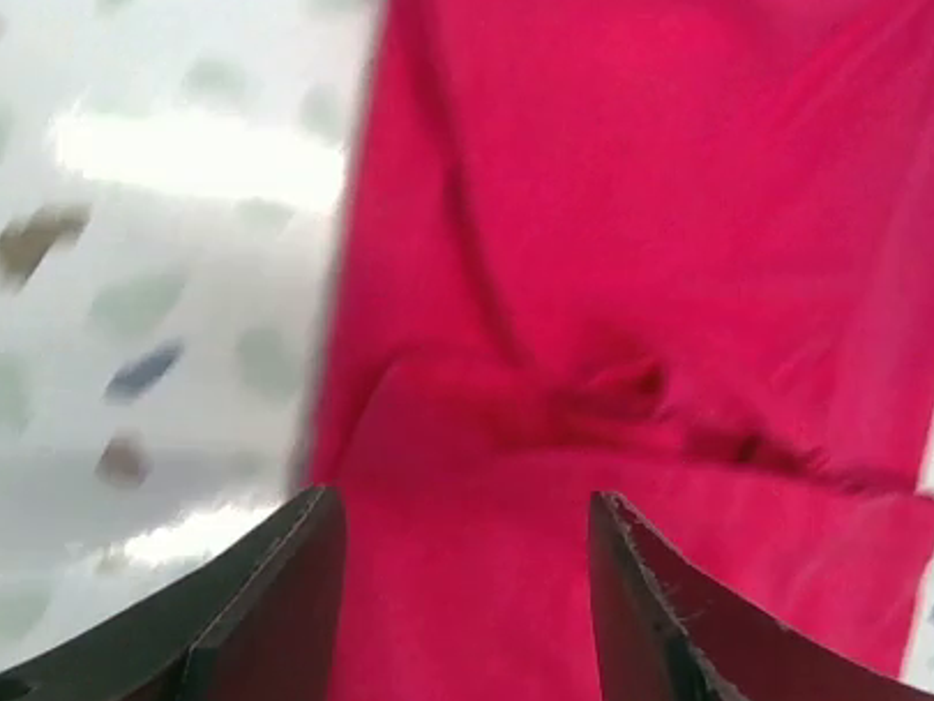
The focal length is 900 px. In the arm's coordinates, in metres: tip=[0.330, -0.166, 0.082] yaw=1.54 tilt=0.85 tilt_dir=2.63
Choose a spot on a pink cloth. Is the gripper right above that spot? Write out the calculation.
Pink cloth: pixel (695, 74)
Going straight down, the gripper lands at: (337, 435)
Error right in the picture ≈ 0.096 m
Error up in the picture ≈ 0.090 m
Picture right, in the arm's axes = (cos(yaw), sin(yaw)) = (cos(1.54), sin(1.54)) = (0.031, 1.000)
Picture up, in the arm's axes = (-sin(yaw), cos(yaw)) = (-1.000, 0.031)
Move = error right × picture right + error up × picture up = 0.096 × (0.031, 1.000) + 0.090 × (-1.000, 0.031) = (-0.087, 0.099) m
Target = tip + move = (0.330, -0.166) + (-0.087, 0.099) = (0.243, -0.067) m
Distance to move = √((-0.087)² + 0.099²) = 0.132 m
Lined up (within 0.02 m)? 0.132 ≥ 0.02, so no
